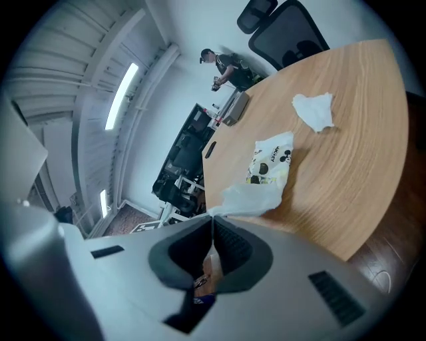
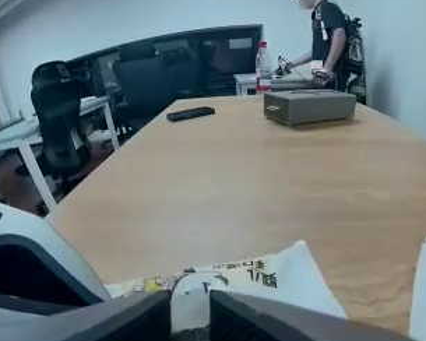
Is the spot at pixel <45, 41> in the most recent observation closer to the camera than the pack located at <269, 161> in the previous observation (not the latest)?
no
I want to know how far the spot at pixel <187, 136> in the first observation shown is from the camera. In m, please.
2.68 metres
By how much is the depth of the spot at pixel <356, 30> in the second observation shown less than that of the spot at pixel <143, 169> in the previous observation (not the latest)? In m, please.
1.87 metres
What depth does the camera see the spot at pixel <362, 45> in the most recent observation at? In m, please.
1.23 metres
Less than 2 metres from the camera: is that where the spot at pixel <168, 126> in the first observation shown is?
no
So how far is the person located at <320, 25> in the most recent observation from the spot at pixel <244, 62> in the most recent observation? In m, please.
1.56 metres
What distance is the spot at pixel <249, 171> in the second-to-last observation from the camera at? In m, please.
0.22 metres
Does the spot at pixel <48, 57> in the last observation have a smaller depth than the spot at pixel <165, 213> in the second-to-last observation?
no
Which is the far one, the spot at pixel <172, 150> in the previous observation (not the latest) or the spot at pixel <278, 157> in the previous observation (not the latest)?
the spot at pixel <172, 150> in the previous observation (not the latest)
